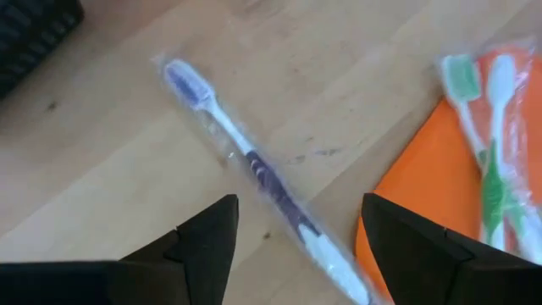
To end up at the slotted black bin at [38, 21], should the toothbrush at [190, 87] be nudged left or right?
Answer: left
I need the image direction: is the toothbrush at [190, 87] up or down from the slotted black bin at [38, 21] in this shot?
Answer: down
